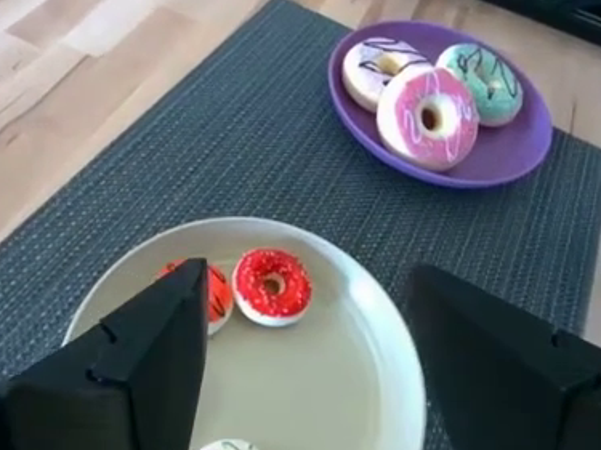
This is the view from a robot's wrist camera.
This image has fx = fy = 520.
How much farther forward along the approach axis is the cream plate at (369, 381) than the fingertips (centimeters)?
About 16.4 cm

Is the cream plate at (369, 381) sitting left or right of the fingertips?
Right

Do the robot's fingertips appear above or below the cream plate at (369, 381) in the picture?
Above

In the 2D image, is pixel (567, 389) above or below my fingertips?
Below

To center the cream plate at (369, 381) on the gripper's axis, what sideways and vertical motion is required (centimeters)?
Right by 5.1 cm / down by 16.2 cm

